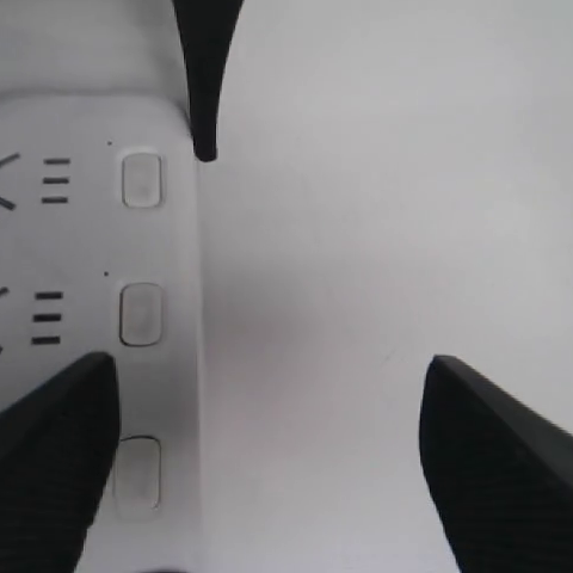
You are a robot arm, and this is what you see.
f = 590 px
Verify: TCP axis passes within 3 centimetres of the power strip at (72, 245). no
With 8 centimetres more along my pointing direction, would I still be short of the power strip at (72, 245)? no
